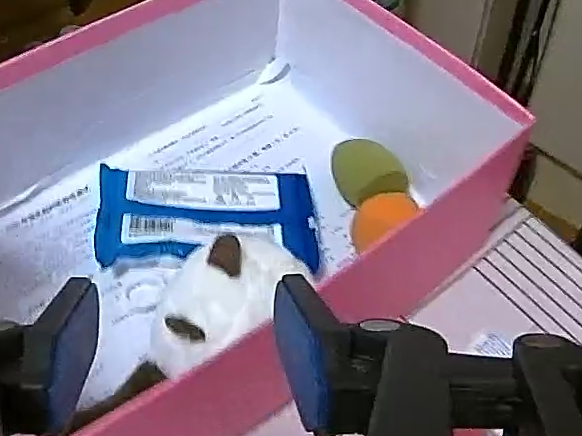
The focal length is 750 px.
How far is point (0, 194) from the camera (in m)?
0.431
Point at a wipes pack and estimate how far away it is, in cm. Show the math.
Pixel: (152, 214)
Opposite edges: (97, 215), (316, 223)
Size in pixels = √((316 − 97)² + (223 − 215)²) = 219 px
Real size ≈ 12.3 cm
Distance = focal length × real size / size in pixels = 750 × 12.3 / 219 = 42.1 cm
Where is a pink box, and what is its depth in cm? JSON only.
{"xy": [257, 65], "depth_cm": 51.2}
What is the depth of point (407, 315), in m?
0.390
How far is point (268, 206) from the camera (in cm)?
42.7
